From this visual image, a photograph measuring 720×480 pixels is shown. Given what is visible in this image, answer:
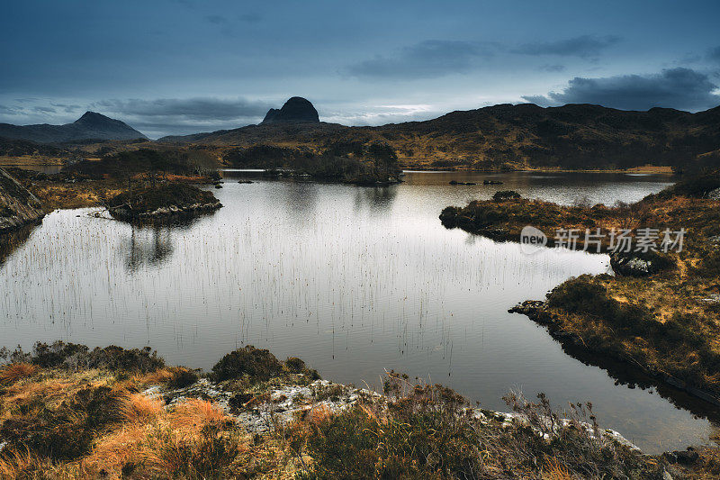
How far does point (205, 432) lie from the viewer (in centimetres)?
855

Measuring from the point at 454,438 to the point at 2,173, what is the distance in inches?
2340

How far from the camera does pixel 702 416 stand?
471 inches

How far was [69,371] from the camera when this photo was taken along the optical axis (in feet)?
42.9

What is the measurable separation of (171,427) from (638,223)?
45879 millimetres

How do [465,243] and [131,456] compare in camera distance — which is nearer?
[131,456]

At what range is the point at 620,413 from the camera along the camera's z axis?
475 inches

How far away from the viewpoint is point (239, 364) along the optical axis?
43.2ft

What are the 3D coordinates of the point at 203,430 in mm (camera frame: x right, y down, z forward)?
(-3749, 4581, 8656)

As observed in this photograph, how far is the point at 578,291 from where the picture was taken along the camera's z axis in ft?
65.0

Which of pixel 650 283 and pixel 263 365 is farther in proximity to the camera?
pixel 650 283

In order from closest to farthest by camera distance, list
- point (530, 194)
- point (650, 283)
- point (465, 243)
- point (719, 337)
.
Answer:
point (719, 337), point (650, 283), point (465, 243), point (530, 194)

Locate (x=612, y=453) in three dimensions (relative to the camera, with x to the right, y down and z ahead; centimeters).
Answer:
(511, 432, 730)

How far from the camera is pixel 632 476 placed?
684 centimetres

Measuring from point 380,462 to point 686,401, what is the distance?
1269 centimetres

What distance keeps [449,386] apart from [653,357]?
354 inches

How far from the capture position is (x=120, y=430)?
887cm

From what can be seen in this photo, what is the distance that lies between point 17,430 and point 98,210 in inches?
2105

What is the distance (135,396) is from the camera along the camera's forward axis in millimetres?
10258

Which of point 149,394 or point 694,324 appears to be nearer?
point 149,394

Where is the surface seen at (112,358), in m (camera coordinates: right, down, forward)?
(-9.62, 4.61, 13.98)

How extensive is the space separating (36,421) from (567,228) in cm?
4609

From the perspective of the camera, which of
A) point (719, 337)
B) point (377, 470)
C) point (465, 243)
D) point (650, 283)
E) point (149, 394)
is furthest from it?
point (465, 243)
